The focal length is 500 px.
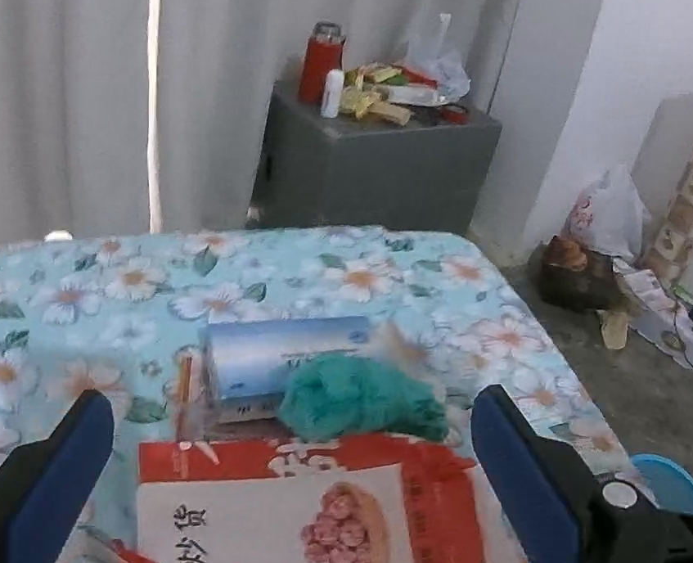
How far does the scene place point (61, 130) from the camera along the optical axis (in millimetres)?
917

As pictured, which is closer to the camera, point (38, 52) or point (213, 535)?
point (213, 535)

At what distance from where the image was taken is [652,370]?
1.219 meters

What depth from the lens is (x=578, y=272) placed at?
1299 mm

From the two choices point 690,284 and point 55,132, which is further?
point 690,284

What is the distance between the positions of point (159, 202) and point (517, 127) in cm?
100.0

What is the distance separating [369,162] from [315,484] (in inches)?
33.96

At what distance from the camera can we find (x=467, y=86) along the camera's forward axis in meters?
1.322

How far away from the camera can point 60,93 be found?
2.831 ft

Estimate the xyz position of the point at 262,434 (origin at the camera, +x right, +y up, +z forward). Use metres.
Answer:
(-0.056, -0.104, 0.327)

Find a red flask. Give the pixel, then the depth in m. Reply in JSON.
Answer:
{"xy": [320, 61], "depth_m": 1.042}

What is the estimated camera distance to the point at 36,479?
0.069 metres

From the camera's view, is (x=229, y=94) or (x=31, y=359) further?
(x=229, y=94)

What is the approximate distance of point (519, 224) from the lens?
142.4 cm

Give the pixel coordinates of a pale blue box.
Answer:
[282, 358]

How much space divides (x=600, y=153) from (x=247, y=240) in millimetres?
1290

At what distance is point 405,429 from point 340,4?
1.073m

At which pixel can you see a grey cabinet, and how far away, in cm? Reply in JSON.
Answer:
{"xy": [373, 168], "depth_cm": 107.9}

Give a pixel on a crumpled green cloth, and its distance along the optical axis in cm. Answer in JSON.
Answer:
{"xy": [357, 400], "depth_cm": 29.2}

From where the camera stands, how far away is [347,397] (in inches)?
11.44

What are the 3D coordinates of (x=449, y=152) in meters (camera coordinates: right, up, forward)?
(0.254, 0.310, 1.179)
